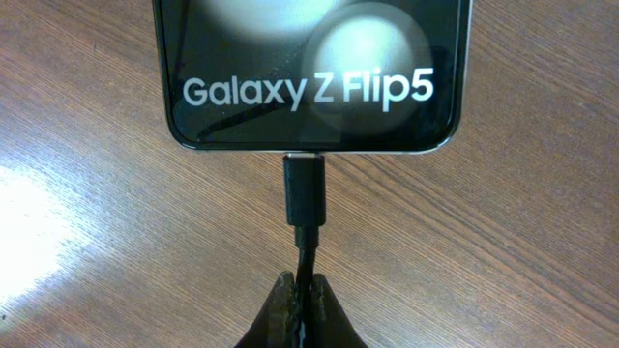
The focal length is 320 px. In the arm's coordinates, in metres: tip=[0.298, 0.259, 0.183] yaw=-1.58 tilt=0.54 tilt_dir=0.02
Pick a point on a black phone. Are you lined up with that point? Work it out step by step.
Black phone: pixel (297, 75)
Spot straight below the gripper: (312, 235)
Gap right in the image ≈ -0.001 m
Gap up in the image ≈ 0.053 m
Image right, in the arm's axes = (cos(yaw), sin(yaw)) = (cos(-1.58), sin(-1.58)) = (-0.009, -1.000)
Image up, in the arm's axes = (-sin(yaw), cos(yaw)) = (1.000, -0.009)
Move = gap right × image right + gap up × image up = -0.001 × (-0.009, -1.000) + 0.053 × (1.000, -0.009) = (0.053, 0.001) m
Goal = tip + move = (0.298, 0.259) + (0.053, 0.001) = (0.351, 0.260) m
Length of the move = √(0.053² + 0.001²) = 0.053 m
Lined up (within 0.02 m)? 0.053 ≥ 0.02, so no
